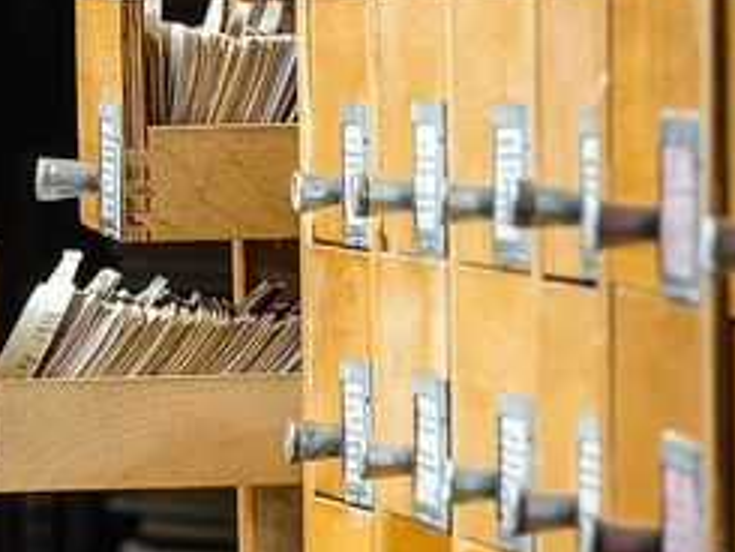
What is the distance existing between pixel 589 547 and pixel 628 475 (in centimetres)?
11

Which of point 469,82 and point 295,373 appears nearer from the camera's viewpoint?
point 469,82

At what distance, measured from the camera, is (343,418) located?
3327 mm

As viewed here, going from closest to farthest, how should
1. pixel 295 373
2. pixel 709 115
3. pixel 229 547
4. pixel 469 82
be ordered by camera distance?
pixel 709 115, pixel 469 82, pixel 295 373, pixel 229 547

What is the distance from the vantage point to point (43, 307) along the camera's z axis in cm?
341

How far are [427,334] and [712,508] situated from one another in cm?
69

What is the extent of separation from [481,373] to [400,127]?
1.02ft

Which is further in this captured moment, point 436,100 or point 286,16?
point 286,16

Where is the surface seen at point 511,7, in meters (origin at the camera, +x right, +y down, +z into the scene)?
(0.13, -0.24, 2.87)

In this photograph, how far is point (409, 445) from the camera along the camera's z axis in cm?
312

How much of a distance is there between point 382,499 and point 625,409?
0.63m

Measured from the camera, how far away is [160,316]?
3.46m

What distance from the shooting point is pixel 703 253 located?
2366mm

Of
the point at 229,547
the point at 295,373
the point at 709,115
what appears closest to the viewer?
the point at 709,115

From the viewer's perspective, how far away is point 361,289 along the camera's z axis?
129 inches

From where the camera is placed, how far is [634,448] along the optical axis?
2.63 metres

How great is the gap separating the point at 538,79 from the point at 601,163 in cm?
17

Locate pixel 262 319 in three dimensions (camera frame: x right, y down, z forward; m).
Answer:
(-0.12, 0.05, 3.58)

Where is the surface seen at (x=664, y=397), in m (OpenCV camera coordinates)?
(0.24, 0.10, 2.57)

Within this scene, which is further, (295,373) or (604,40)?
(295,373)

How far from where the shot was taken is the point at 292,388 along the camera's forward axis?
352 cm

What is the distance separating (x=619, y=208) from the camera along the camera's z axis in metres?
2.53

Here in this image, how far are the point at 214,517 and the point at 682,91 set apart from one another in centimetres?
285
